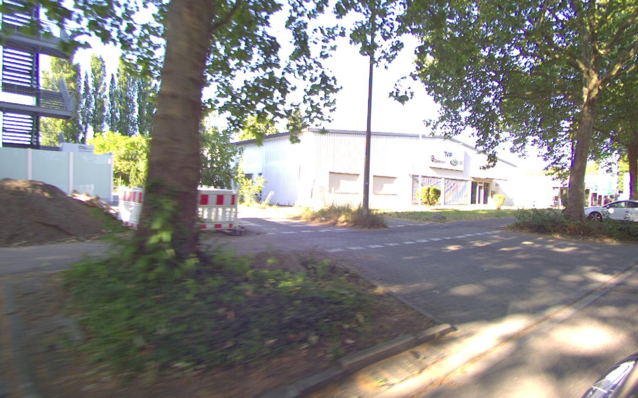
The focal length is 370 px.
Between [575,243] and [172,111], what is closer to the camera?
[172,111]

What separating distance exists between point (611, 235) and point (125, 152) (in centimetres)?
3737

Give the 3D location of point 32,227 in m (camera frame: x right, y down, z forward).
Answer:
(-5.74, 0.55, 7.22)

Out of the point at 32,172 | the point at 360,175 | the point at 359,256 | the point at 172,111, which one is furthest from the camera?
the point at 360,175

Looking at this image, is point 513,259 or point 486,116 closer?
point 513,259

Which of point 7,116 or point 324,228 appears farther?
point 7,116

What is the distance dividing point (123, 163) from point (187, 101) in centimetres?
3541

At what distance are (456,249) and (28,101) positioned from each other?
20779 millimetres

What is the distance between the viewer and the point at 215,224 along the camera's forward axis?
9.26 m

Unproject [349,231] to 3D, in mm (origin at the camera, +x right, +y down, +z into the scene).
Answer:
(987, 1013, 12056)

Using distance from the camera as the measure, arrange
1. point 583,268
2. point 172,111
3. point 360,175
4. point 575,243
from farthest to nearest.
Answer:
point 360,175 → point 575,243 → point 583,268 → point 172,111

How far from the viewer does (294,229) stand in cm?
1164

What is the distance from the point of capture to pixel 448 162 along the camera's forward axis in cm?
3416

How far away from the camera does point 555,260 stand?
9.09 meters

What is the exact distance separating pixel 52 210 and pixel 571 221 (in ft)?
55.1

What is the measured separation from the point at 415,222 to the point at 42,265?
1332 cm

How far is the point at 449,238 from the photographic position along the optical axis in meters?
11.6

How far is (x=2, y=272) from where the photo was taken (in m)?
4.85

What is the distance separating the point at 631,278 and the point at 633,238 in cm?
723

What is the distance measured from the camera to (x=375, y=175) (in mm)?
27575

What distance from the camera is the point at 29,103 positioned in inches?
711

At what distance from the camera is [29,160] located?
1536 cm

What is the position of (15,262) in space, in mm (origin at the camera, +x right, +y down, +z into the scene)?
(-4546, 918, 5383)
